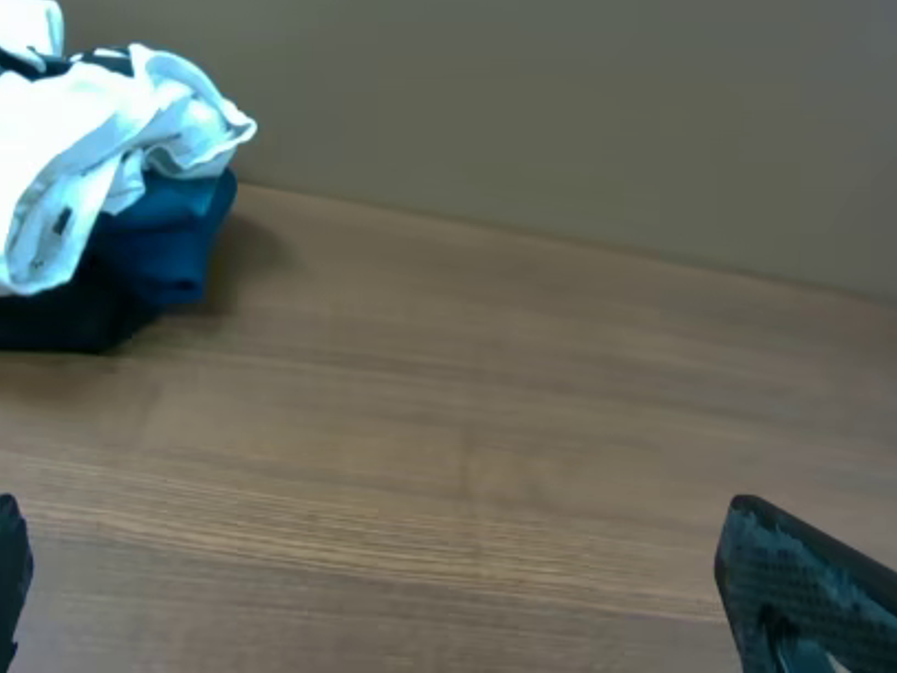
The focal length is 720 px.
Q1. what's the side-to-side gap from the fingers to the white garment at column 18, row 133
(Unit: centimeters) Positive means right.
A1. -17.0

Q2. What forward advance puts the fingertips level with the white garment at column 18, row 133, in centimeters?
A2. 26.0

